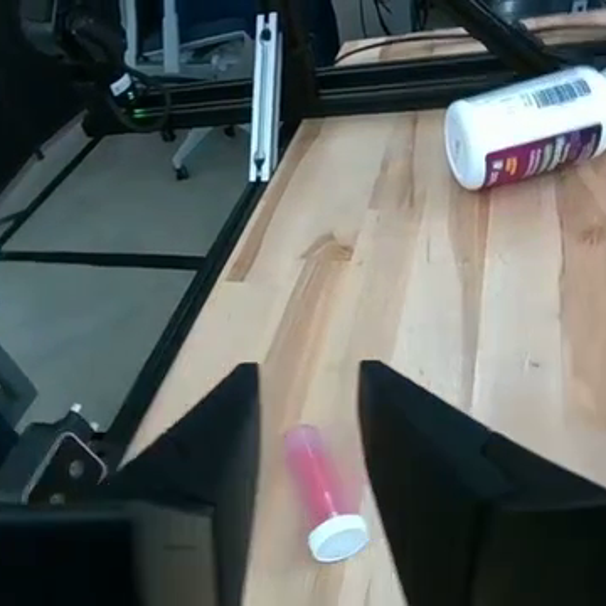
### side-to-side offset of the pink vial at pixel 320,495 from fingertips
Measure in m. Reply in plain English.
Compared with the fingertips, the pink vial at pixel 320,495 sits off to the side by 0.014 meters right.

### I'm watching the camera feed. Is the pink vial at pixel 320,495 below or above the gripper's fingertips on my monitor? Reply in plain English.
The pink vial at pixel 320,495 appears below the gripper's fingertips in the photo.

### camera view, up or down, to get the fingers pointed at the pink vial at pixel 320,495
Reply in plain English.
Going by the hand-eye camera, the hand must shift toward the pink vial at pixel 320,495 down.

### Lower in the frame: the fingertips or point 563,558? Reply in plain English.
In the frame, point 563,558 appears lower than the fingertips.

